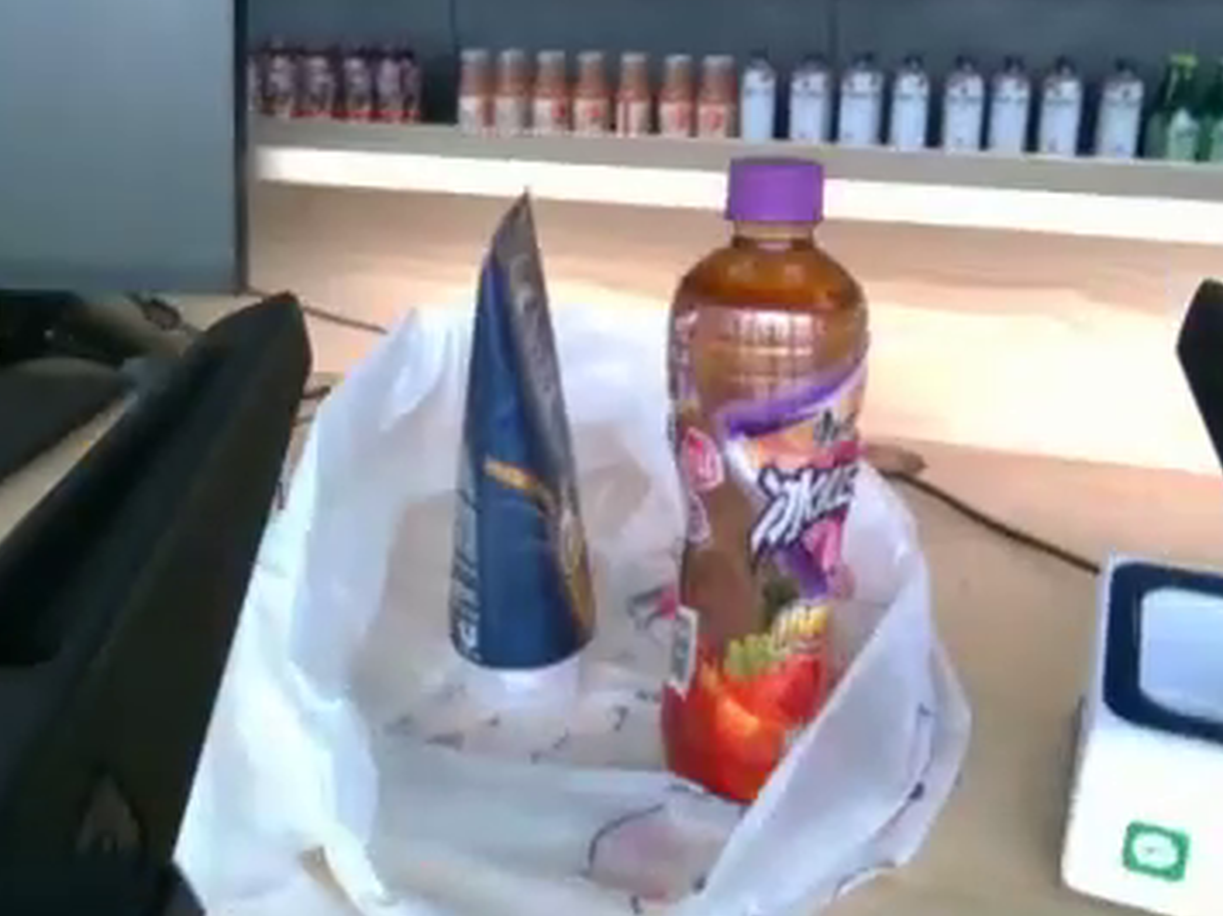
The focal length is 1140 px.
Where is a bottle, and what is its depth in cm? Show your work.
Location: (769, 304)
Edges: (684, 478), (856, 482)
Span in pixels = √((856 - 684)² + (482 - 478)²) = 172 px
Actual span ≈ 5.3 cm
Depth = focal length × actual span / span in pixels = 1140 × 5.3 / 172 = 35.1 cm
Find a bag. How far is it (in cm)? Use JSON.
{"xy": [494, 817], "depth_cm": 36.7}
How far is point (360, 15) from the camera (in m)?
2.076
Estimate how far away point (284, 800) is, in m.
0.338
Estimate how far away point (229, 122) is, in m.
0.599
